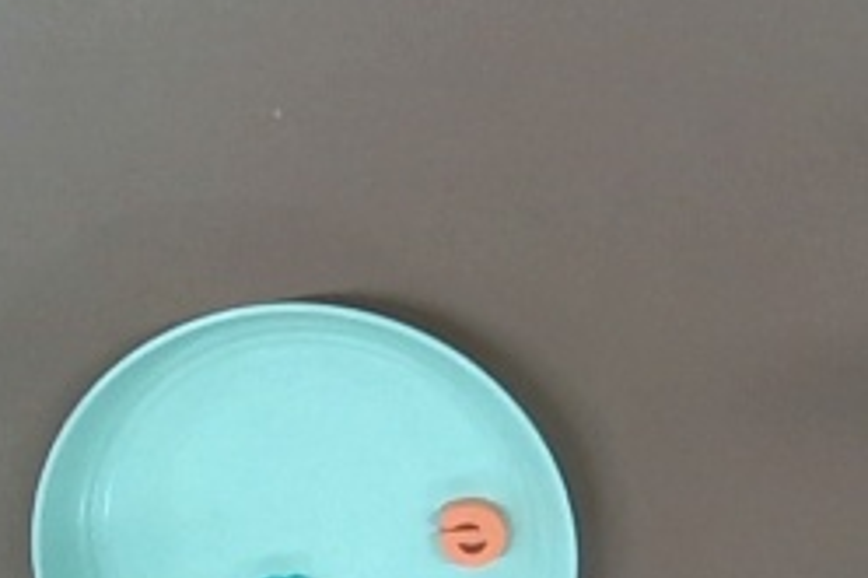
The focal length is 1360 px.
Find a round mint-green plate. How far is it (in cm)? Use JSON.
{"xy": [274, 443], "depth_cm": 50.0}
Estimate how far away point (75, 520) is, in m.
0.50
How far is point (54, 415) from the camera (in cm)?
50.2
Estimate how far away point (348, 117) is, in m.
0.47
